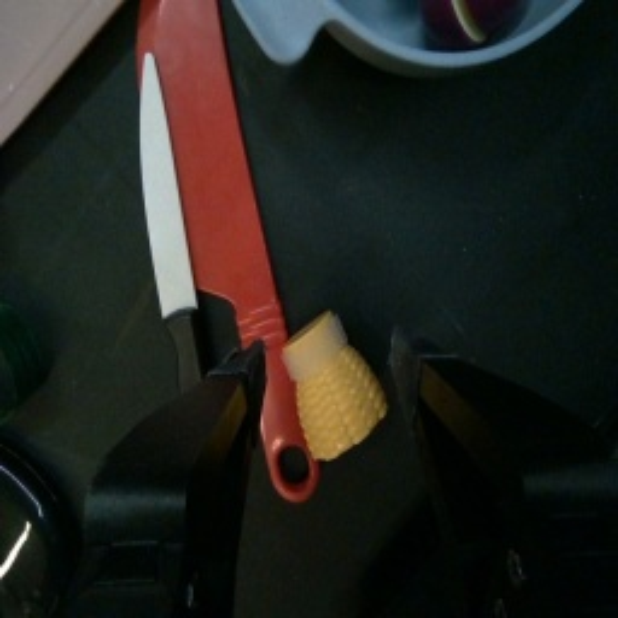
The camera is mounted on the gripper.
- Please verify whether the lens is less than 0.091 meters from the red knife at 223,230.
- no
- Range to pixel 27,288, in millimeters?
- Estimated at 161 millimeters.
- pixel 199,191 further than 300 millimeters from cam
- no
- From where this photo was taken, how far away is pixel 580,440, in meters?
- It's roughly 0.075 meters from the lens.
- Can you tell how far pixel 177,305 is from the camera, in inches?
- Roughly 6.1 inches.
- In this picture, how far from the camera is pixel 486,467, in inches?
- 3.3 inches.
